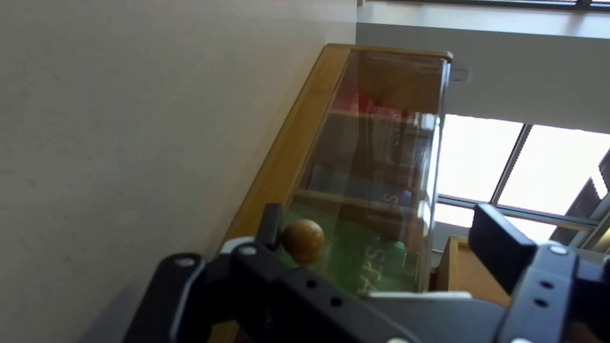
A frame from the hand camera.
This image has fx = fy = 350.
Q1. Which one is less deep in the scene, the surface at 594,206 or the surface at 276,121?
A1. surface at 276,121

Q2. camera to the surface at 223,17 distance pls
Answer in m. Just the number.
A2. 0.13

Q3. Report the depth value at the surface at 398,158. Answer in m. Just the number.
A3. 0.22

